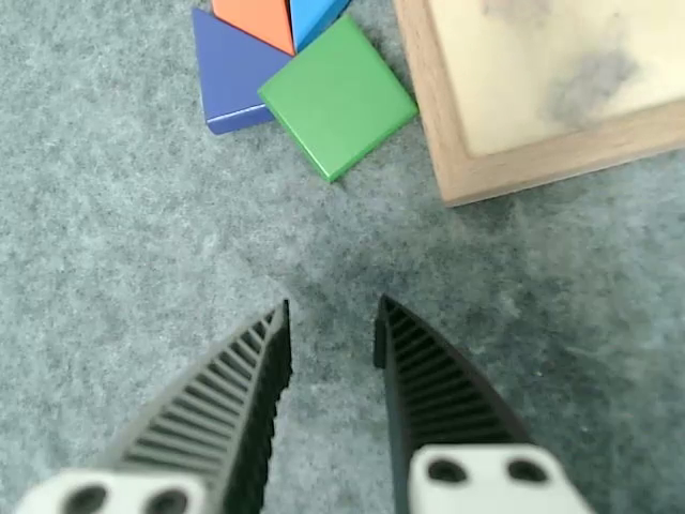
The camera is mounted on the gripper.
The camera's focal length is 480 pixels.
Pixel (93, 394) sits 165 mm from the camera.
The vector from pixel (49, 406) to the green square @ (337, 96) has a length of 144 mm.
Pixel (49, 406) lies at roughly 169 mm from the camera.
